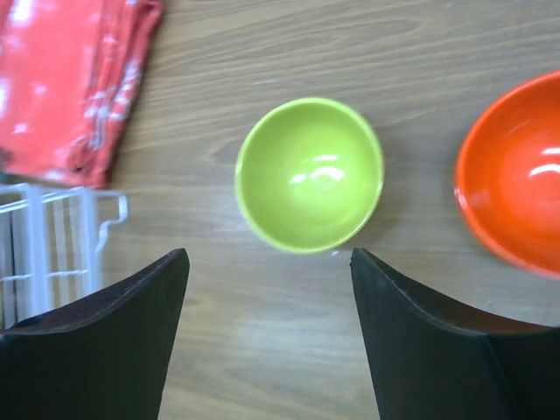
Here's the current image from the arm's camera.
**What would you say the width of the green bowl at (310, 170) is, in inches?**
4.2 in, roughly.

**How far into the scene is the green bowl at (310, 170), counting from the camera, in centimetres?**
I'd estimate 26.9 cm.

